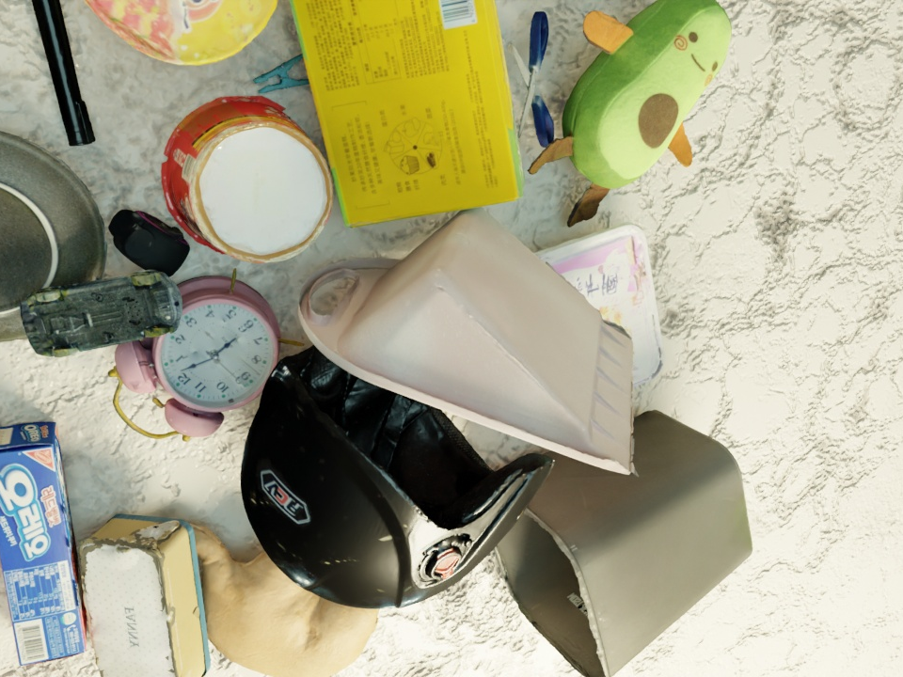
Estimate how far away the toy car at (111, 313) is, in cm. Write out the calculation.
Opposite edges: (23, 328), (181, 298)
Physical span ~ 12.7 cm
Apparent span = sqrt((181 - 23)**2 + (328 - 298)**2) = 161 px
Focal length ~ 860 px
Distance = focal length * physical span / apparent span = 860 * 12.7 / 161 = 67.8 cm
